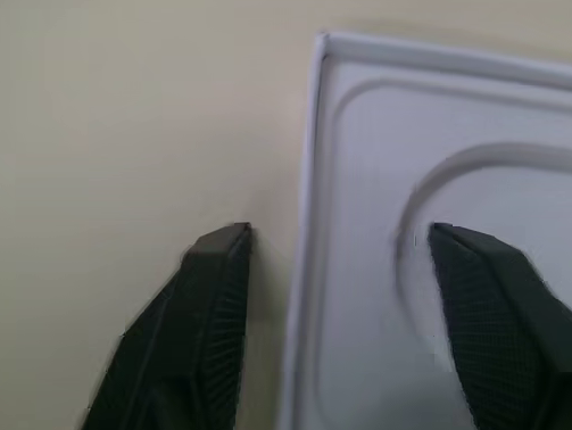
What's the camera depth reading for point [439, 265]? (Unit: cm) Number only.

9.2

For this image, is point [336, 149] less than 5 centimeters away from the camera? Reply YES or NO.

NO

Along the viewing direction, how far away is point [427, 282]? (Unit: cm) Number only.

9.9

